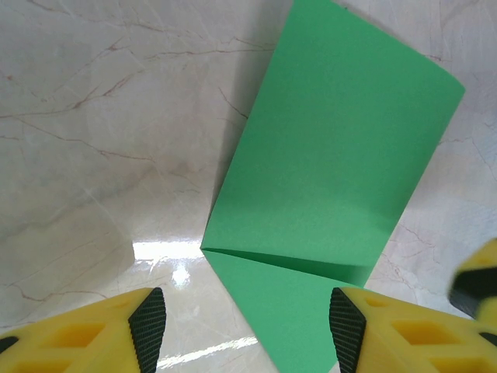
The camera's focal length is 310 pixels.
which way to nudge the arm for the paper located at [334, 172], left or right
For the paper located at [334, 172], it's right.
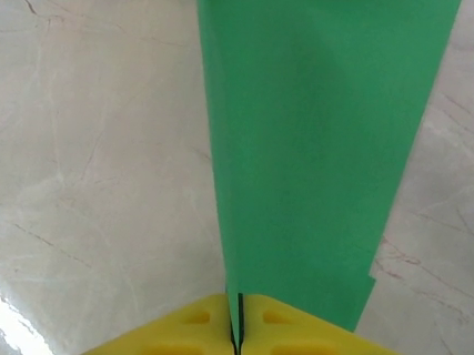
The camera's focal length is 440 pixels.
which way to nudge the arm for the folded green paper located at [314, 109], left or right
For the folded green paper located at [314, 109], it's right.
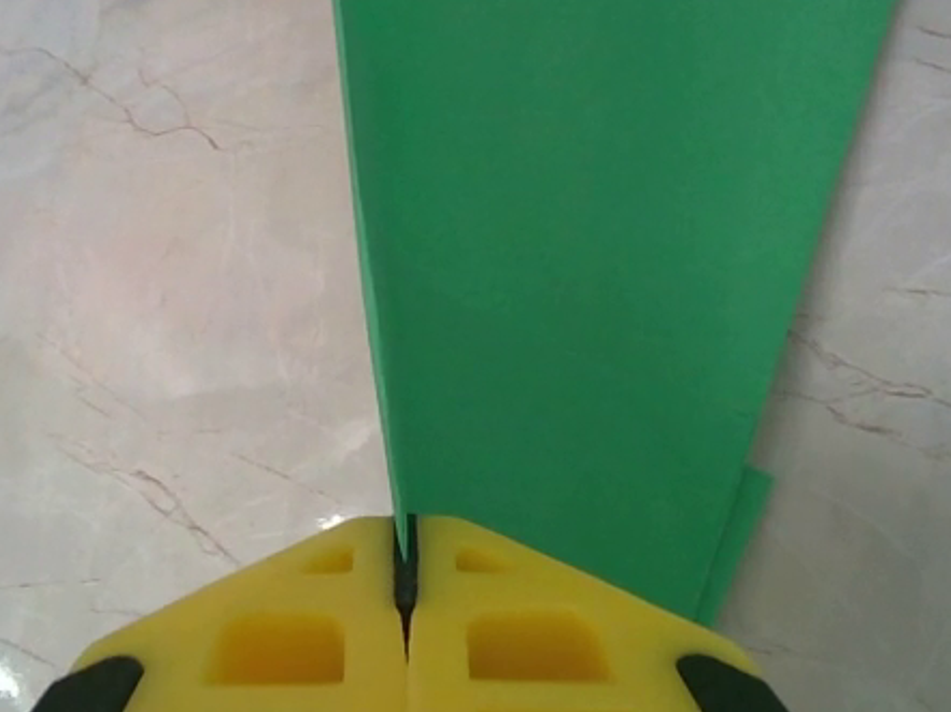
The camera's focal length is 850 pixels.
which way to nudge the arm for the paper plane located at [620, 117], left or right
For the paper plane located at [620, 117], it's right.
